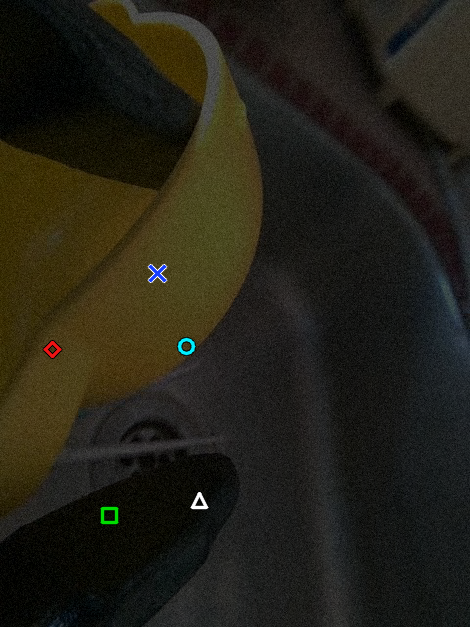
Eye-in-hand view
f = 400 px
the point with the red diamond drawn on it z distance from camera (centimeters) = 6.0
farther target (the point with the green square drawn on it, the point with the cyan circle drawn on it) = point with the cyan circle drawn on it
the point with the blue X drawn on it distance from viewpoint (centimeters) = 7.2
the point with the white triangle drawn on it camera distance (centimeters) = 7.8
